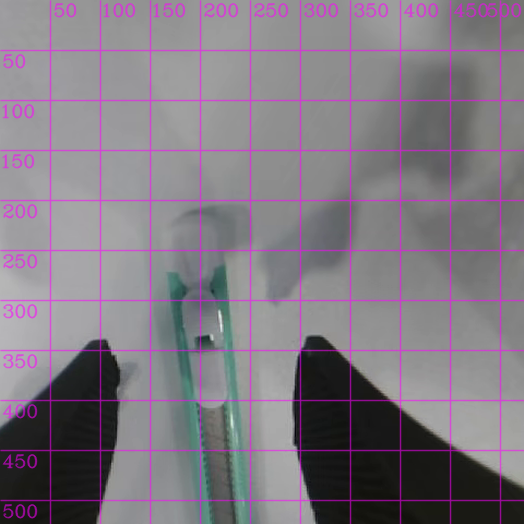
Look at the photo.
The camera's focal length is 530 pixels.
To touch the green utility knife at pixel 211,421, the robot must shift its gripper 0.2cm to the right, 3.4cm down and 1.5cm forward.
